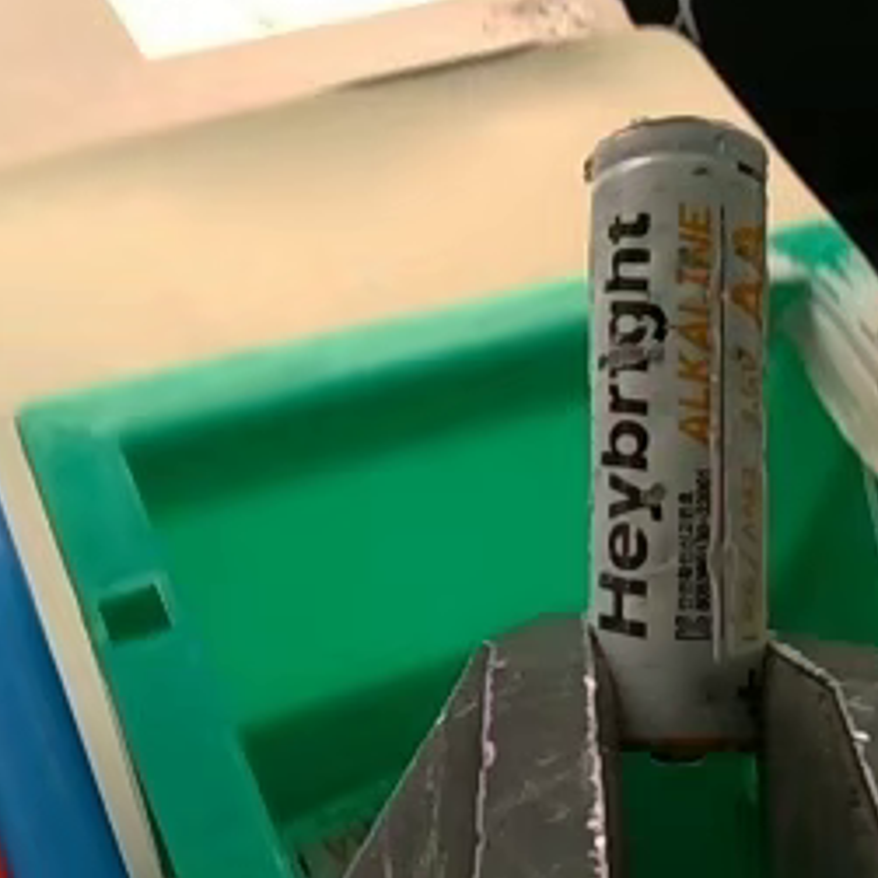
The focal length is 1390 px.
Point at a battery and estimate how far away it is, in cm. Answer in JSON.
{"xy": [673, 432], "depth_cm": 10.3}
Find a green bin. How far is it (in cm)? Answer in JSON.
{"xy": [355, 550], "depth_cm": 19.8}
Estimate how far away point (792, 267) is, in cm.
21.9
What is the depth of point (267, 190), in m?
0.339
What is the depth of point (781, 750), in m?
0.096
